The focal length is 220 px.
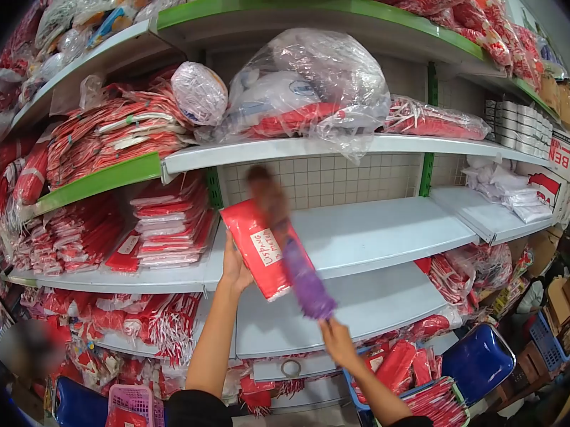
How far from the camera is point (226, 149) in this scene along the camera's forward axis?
1.156 ft

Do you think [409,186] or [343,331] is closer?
[343,331]

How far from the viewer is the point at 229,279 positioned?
1.380ft

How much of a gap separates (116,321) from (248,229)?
75.7cm

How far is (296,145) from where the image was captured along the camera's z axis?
364 millimetres

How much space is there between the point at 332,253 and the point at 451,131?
1.566 feet

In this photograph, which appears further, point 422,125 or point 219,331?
point 422,125

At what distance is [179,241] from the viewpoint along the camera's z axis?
52.4 cm

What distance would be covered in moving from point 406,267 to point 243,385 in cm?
103.1

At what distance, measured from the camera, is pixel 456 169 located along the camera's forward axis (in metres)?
0.849

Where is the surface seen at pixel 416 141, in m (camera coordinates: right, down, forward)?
(0.272, -0.151, 0.377)

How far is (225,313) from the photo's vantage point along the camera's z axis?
381mm

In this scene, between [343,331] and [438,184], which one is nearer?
[343,331]

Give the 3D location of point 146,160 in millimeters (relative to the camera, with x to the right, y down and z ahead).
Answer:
(-251, -95, 330)

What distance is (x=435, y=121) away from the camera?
405 mm

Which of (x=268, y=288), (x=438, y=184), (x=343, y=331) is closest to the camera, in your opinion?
(x=343, y=331)

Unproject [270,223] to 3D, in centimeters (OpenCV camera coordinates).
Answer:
(-3.2, 2.1, 46.7)

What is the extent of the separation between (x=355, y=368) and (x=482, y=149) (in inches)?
24.94

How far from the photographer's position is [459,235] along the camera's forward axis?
56.0cm

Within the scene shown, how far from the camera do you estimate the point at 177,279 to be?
1.700 feet

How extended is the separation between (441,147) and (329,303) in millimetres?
422

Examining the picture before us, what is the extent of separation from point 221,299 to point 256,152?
283mm

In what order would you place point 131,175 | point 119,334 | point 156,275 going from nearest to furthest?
point 131,175 → point 156,275 → point 119,334
